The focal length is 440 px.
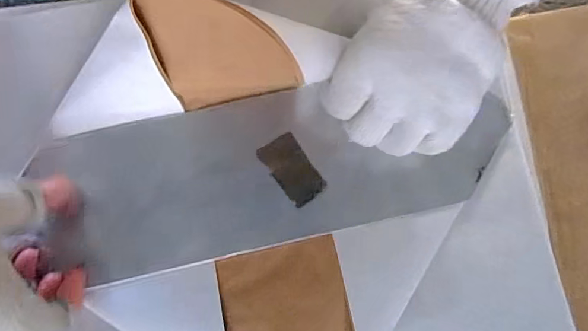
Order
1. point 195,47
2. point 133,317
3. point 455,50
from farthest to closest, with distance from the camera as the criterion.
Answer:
point 133,317
point 195,47
point 455,50

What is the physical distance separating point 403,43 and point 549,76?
147mm

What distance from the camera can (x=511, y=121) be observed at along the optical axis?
0.290 metres

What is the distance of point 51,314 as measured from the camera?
23.9cm

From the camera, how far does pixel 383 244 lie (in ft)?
0.916

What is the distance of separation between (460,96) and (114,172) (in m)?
0.215

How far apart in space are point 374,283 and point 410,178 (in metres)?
0.072

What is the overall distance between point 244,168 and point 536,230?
0.191m

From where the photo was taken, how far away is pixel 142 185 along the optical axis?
0.286 metres

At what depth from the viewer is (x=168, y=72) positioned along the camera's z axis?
25.6 cm

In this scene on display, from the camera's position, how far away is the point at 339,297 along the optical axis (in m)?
0.268

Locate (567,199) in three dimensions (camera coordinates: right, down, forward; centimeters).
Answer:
(18.5, 2.3, 29.3)

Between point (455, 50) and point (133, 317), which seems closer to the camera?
point (455, 50)

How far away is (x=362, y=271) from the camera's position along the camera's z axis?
273 mm

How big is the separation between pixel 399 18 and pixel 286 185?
0.400 ft

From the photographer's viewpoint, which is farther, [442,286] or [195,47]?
[442,286]

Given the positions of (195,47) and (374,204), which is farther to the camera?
(374,204)

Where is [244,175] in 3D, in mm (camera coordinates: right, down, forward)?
(-32, 6, 286)

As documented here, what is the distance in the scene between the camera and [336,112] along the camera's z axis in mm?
251

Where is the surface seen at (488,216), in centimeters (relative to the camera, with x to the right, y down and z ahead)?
(12.5, 3.3, 27.9)

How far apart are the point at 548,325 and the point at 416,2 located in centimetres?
20.8

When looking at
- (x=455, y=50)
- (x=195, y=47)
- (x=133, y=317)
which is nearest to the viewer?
(x=455, y=50)

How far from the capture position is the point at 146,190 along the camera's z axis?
0.286m
